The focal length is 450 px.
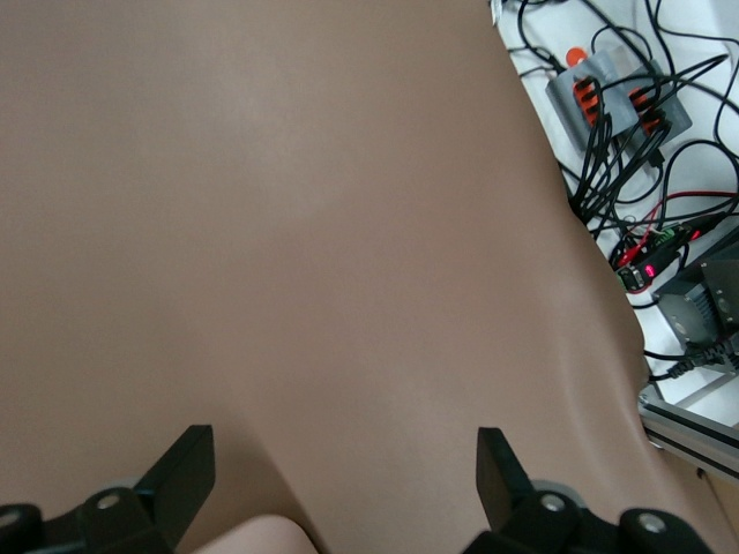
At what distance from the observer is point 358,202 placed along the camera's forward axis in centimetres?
50.3

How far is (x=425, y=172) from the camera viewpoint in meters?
0.513

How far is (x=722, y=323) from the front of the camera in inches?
20.50

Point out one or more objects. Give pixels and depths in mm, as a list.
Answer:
- power strip (618, 97): 514 mm

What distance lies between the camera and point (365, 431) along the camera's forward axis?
1.680 feet

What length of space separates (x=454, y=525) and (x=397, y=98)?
0.505 metres

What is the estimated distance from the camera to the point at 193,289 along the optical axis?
1.576ft

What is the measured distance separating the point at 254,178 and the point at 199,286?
0.132 meters

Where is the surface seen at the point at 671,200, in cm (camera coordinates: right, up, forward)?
(37.5, 10.3, 55.8)

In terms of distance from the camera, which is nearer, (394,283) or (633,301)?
(394,283)

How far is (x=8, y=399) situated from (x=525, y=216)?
1.959ft

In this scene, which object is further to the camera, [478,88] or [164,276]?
[478,88]

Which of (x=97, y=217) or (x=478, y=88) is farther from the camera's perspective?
(x=478, y=88)

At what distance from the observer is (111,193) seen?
465 millimetres

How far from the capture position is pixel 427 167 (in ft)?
1.684

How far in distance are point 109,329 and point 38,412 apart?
0.111m

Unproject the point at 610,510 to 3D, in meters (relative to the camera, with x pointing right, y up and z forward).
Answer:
(0.298, -0.288, 0.558)

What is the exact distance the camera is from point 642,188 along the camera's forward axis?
552mm
